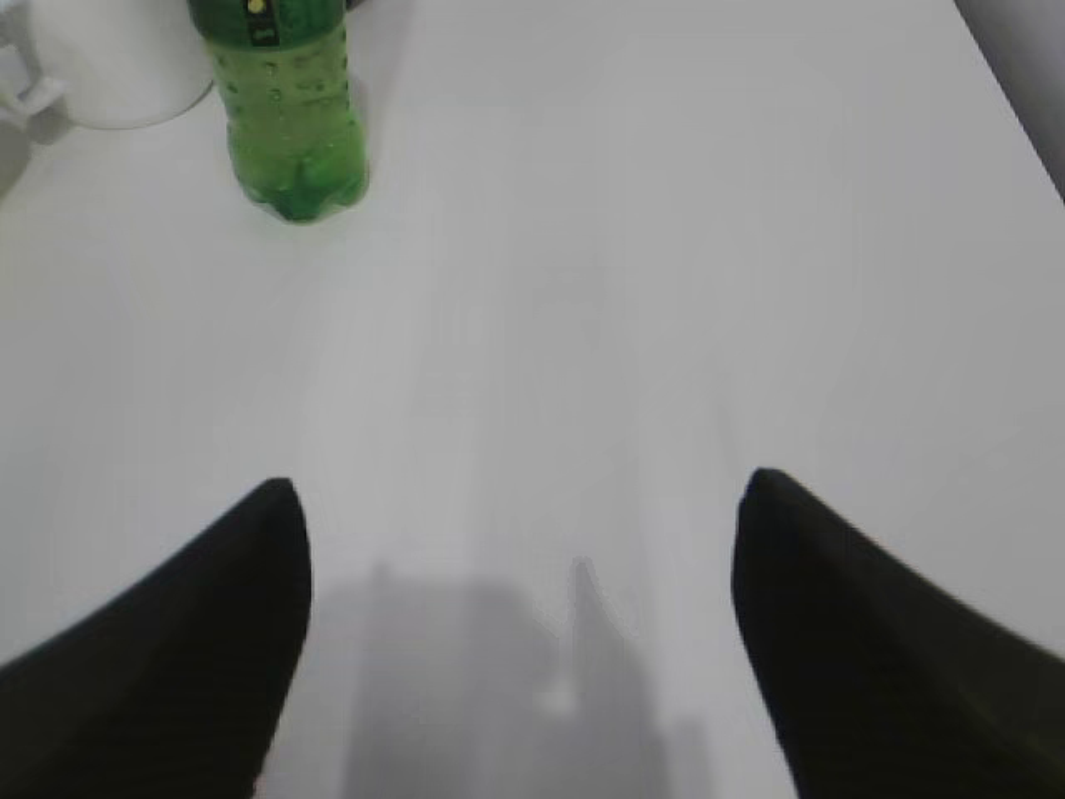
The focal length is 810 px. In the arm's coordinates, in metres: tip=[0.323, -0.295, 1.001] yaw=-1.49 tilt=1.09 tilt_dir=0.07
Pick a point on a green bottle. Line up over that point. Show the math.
Green bottle: at (278, 50)
Spot straight below the gripper: (513, 773)
Offset right in the picture ≈ -0.080 m
Offset up in the picture ≈ 0.208 m
Picture right, in the arm's axes = (cos(yaw), sin(yaw)) = (cos(-1.49), sin(-1.49)) = (0.081, -0.997)
Picture up, in the arm's axes = (-sin(yaw), cos(yaw)) = (0.997, 0.081)
Move = offset right × picture right + offset up × picture up = -0.080 × (0.081, -0.997) + 0.208 × (0.997, 0.081) = (0.201, 0.097) m
Goal = tip + move = (0.323, -0.295) + (0.201, 0.097) = (0.524, -0.198) m
Distance to move = √(0.201² + 0.097²) = 0.223 m
Lined up before the move (within 0.02 m)? 0.223 ≥ 0.02, so no
